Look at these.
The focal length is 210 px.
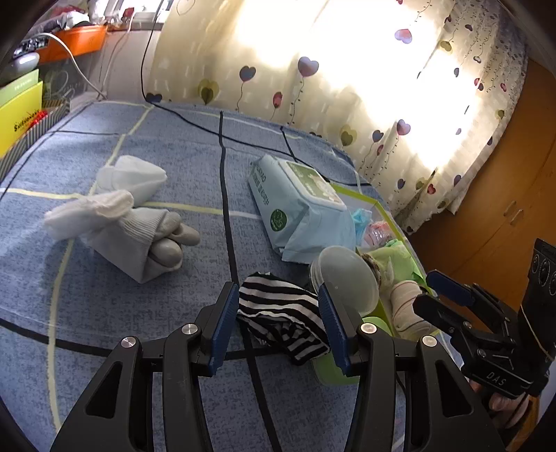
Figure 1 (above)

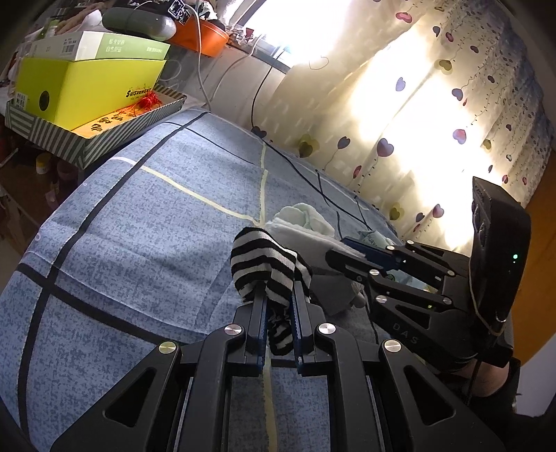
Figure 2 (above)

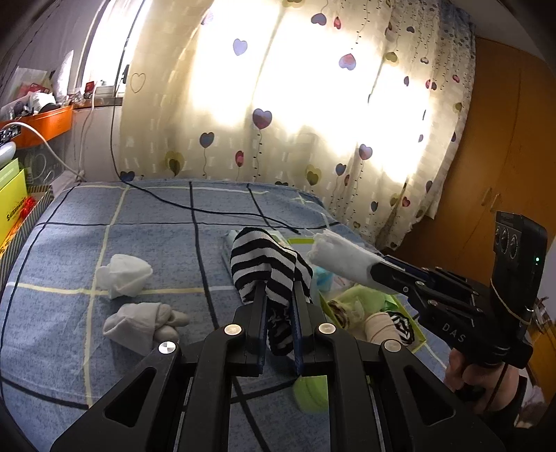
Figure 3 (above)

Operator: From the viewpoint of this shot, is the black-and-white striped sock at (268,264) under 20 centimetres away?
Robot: yes
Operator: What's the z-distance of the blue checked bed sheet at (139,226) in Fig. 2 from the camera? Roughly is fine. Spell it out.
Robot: fifteen centimetres
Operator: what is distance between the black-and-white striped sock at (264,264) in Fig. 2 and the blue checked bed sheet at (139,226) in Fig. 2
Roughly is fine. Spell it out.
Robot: eleven centimetres
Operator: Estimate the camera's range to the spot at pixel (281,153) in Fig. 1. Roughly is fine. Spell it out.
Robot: forty-four centimetres
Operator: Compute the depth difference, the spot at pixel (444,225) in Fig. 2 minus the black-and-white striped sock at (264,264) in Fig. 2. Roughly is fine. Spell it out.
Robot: sixty-six centimetres
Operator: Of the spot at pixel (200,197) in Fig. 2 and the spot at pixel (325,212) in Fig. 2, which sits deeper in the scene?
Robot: the spot at pixel (325,212) in Fig. 2
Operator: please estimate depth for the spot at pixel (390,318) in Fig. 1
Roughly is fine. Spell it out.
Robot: twenty-three centimetres
